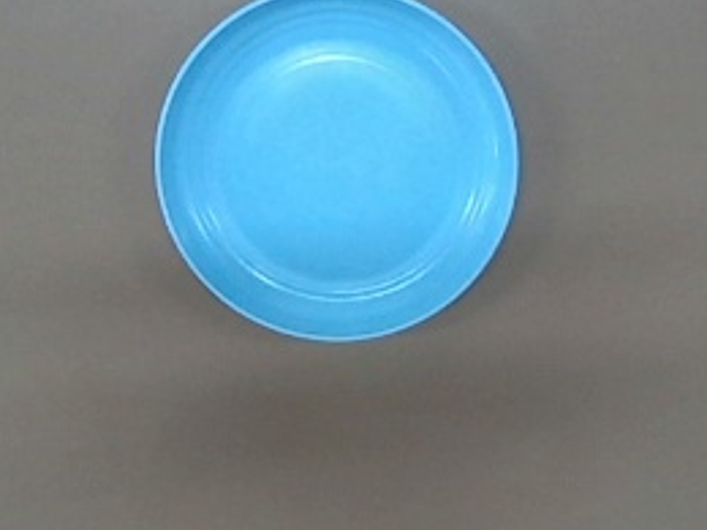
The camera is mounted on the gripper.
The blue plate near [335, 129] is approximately 0.197 meters in width.
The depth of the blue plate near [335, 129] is 0.592 meters.
